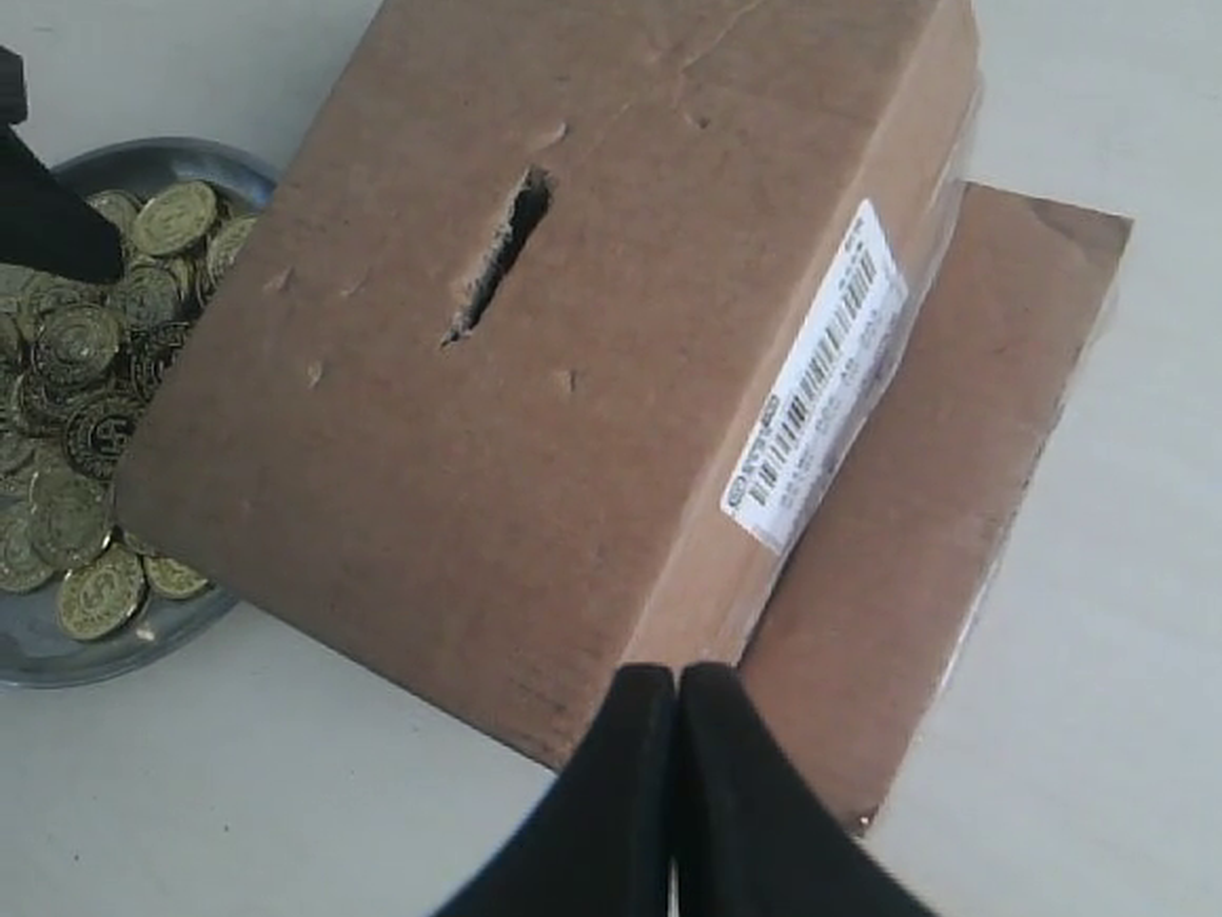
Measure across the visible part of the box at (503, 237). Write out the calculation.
Real span: about 15.6 cm
Endpoints: (311, 131), (855, 431)
Apparent span = sqrt((855 - 311)^2 + (431 - 131)^2) = 621 px
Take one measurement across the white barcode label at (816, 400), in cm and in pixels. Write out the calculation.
Real span: about 7.7 cm
Endpoints: (754, 533), (888, 247)
Apparent span = sqrt((888 - 754)^2 + (533 - 247)^2) = 316 px
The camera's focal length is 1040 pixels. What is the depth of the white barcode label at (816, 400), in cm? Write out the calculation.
Distance from the camera = focal length * real span / apparent span = 1040 * 7.7 / 316 = 25.3 cm
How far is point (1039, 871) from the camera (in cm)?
27.8
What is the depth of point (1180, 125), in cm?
32.8
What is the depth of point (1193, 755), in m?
0.278
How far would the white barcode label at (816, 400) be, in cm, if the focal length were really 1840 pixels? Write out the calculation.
Distance from the camera = focal length * real span / apparent span = 1840 * 7.7 / 316 = 44.8 cm
